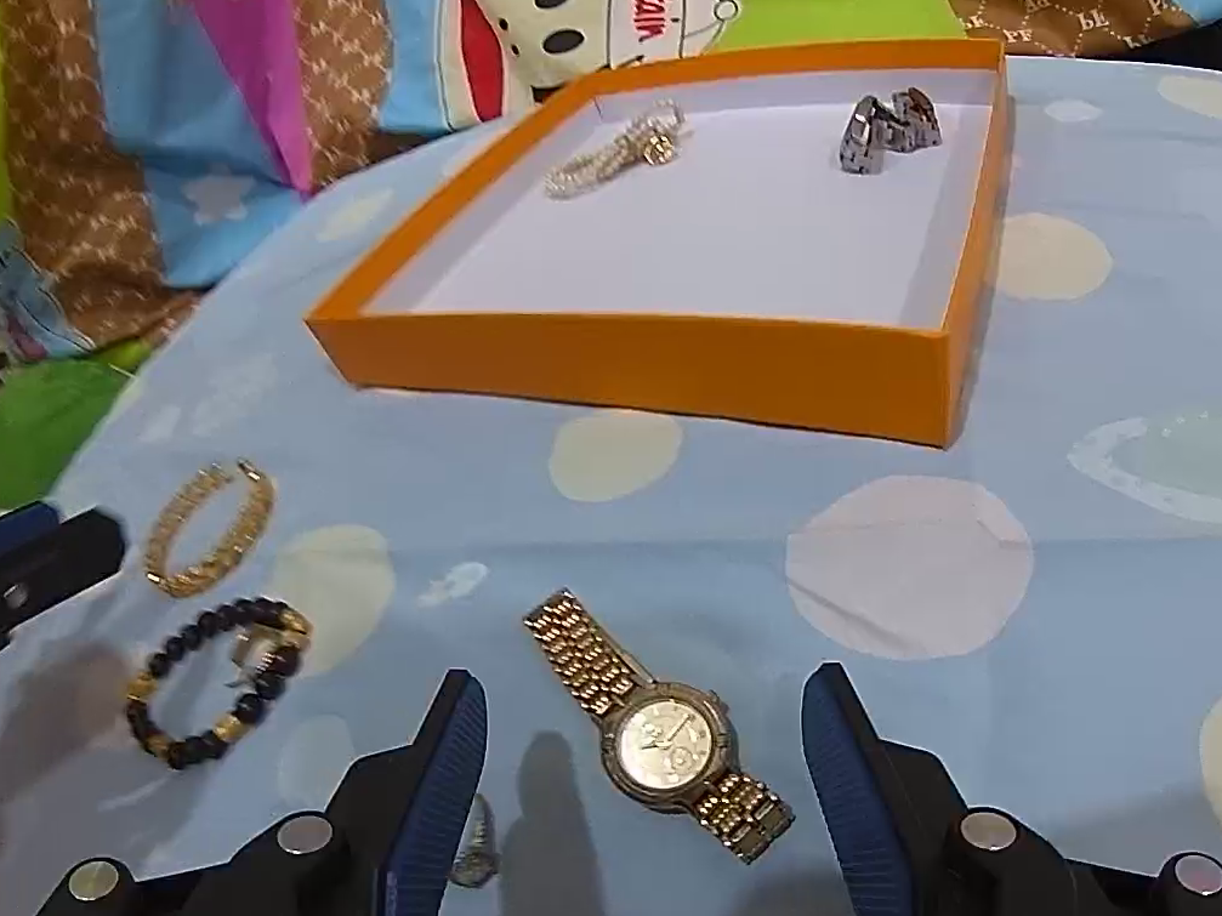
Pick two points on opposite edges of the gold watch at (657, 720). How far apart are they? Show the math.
Physical size ≈ 2.2 cm
Endpoints: (614, 782), (683, 684)
Apparent size = √((683 − 614)² + (782 − 684)²) = 120 px
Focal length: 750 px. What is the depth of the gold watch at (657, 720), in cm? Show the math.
Depth = focal length × physical size / apparent size = 750 × 2.2 / 120 = 13.8 cm
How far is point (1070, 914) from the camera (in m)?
0.059
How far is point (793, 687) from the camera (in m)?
0.133
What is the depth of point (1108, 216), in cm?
19.1
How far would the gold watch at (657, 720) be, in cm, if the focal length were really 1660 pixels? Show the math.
Depth = focal length × physical size / apparent size = 1660 × 2.2 / 120 = 30.4 cm
